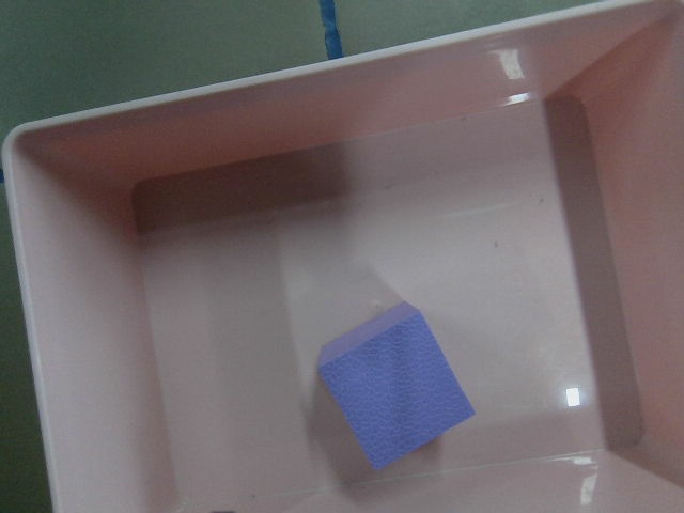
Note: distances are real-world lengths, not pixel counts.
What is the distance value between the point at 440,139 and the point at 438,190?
1.31 inches

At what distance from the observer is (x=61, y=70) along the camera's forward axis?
34.6 cm

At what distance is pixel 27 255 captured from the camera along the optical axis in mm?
243

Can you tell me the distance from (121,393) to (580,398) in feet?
0.923

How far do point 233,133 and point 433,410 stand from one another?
18.7cm

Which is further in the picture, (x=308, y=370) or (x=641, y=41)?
(x=308, y=370)

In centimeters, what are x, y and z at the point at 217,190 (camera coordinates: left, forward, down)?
(8.4, 33.2, -4.3)

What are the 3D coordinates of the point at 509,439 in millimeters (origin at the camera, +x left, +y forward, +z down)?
(-105, 312, 117)

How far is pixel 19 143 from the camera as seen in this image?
0.242m

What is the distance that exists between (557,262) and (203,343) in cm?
23.6

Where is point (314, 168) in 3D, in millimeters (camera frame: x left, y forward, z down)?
(19, 327, -57)

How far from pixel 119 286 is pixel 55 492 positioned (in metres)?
0.120

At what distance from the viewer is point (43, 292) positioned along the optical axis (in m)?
0.249

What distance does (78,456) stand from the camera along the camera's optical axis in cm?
25.1

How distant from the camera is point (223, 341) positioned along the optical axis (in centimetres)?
32.9

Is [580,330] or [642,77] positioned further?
[580,330]

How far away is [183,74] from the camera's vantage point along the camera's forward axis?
33.8 cm

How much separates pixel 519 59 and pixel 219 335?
24.4cm

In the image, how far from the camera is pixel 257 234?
32.9 centimetres

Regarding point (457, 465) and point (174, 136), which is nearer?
point (174, 136)

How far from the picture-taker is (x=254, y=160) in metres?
0.330
